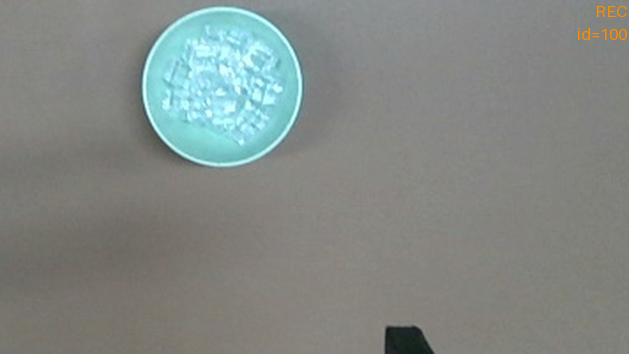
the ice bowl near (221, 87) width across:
14 centimetres.
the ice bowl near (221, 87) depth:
61 centimetres.
